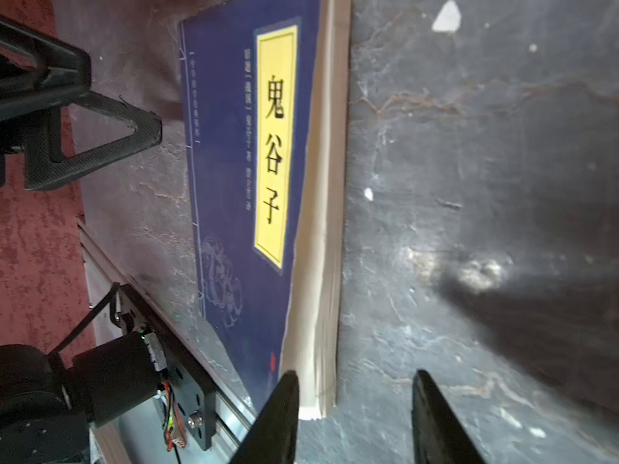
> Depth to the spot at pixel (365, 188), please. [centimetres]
The camera is 12.8 cm from the spot at pixel (365, 188).
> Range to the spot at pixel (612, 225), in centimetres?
Roughly 7.3 cm.
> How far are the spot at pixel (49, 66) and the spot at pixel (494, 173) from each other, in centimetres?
About 16.2 cm, straight-line.
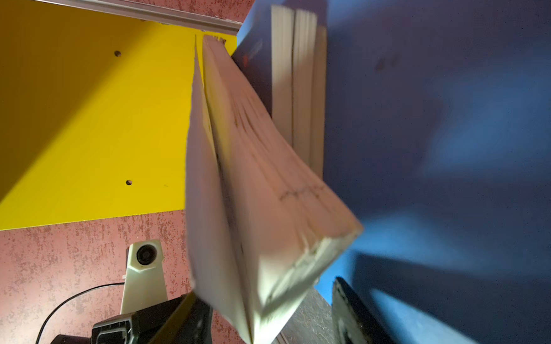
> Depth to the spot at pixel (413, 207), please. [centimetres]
The camera is 7.2 cm from the spot at pixel (413, 207).
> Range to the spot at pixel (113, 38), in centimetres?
Roughly 21.3 cm.
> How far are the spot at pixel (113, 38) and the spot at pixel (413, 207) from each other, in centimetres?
About 29.3 cm, straight-line.
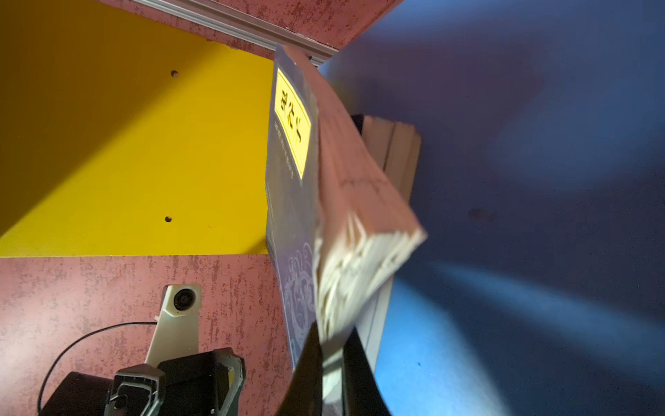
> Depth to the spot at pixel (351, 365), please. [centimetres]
The camera is 6.9 cm from the spot at pixel (351, 365).
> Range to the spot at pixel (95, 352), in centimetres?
Roughly 48.0 cm.
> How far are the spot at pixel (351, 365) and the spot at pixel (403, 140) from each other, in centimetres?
About 8.0 cm, straight-line.
